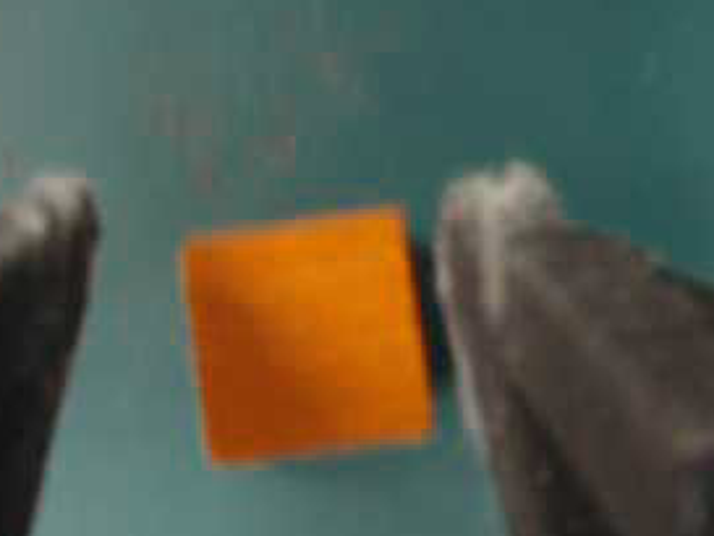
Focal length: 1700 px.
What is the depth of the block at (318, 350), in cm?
18.6
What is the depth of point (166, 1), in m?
0.207
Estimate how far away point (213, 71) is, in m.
0.206
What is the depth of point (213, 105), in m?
0.205
